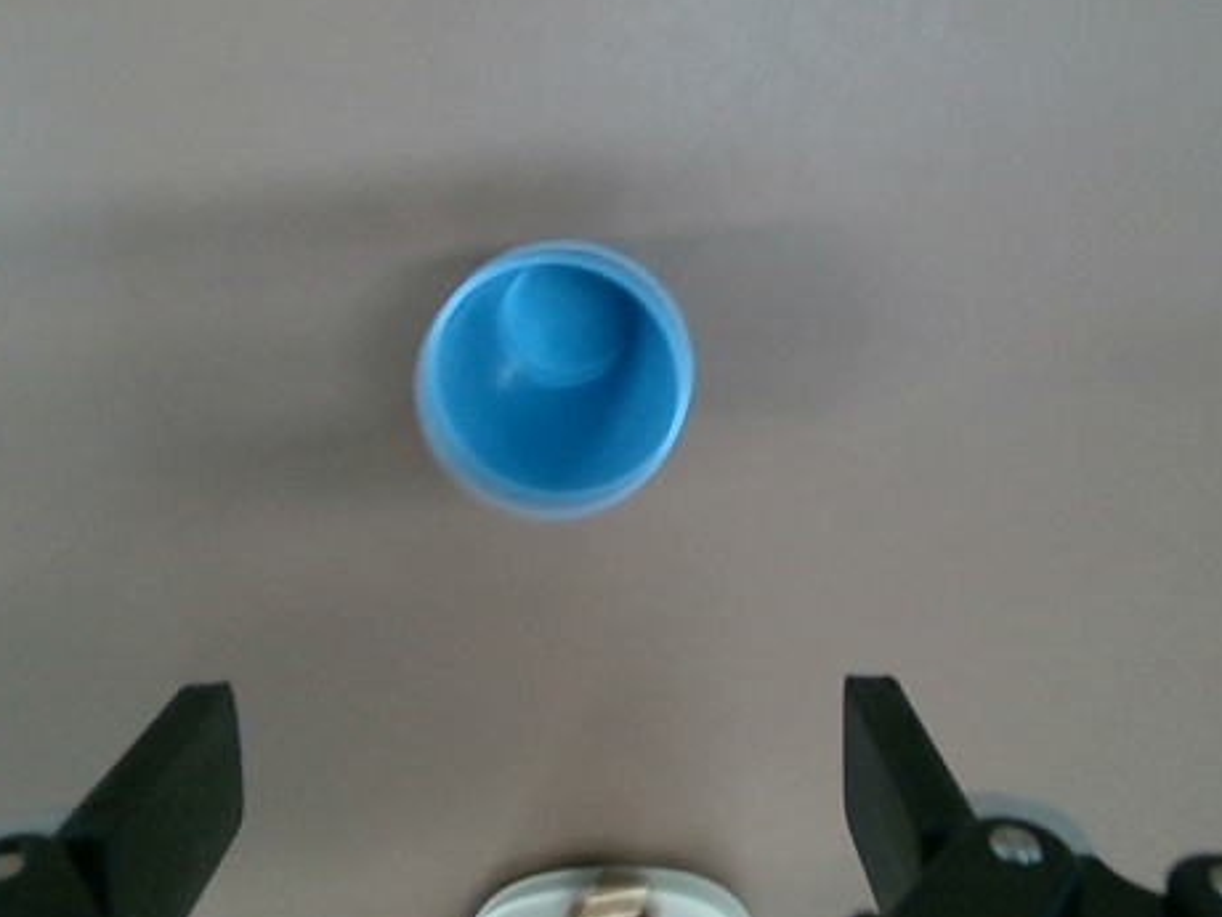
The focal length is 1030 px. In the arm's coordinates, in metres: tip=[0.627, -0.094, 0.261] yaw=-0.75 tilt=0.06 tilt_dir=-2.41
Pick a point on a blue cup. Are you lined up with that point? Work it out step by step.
Blue cup: pixel (553, 378)
Spot straight below the gripper: (579, 362)
Gap right in the image ≈ -0.010 m
Gap up in the image ≈ -0.007 m
Image right, in the arm's axes = (cos(yaw), sin(yaw)) = (cos(-0.75), sin(-0.75)) = (0.732, -0.682)
Image up, in the arm's axes = (-sin(yaw), cos(yaw)) = (0.682, 0.732)
Move = gap right * image right + gap up * image up = -0.010 * (0.732, -0.682) + (-0.007) * (0.682, 0.732) = (-0.012, 0.002) m
Target = tip + move = (0.627, -0.094) + (-0.012, 0.002) = (0.615, -0.092) m
Length of the move = sqrt((-0.012)^2 + 0.002^2) = 0.012 m
Lined up (within 0.02 m)? 0.012 < 0.02, so yes
